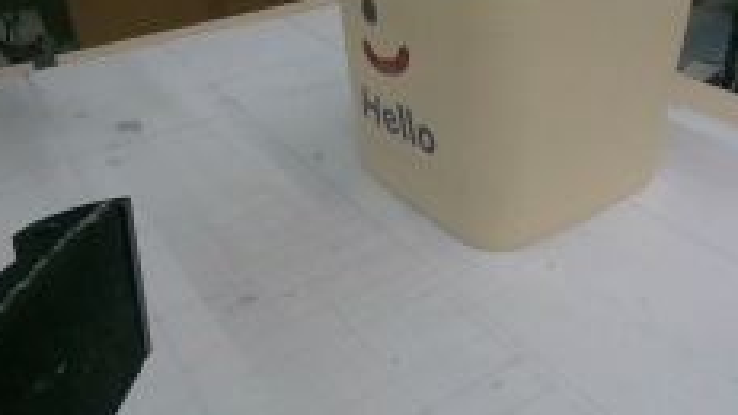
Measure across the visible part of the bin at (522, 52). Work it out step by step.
Real span ≈ 17.6 cm
Edge pixels: (351, 94), (677, 49)
Span in pixels = sqrt((677 - 351)^2 + (94 - 49)^2) = 329 px
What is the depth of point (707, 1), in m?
2.632
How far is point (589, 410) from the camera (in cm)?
26.3
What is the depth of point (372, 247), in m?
0.365
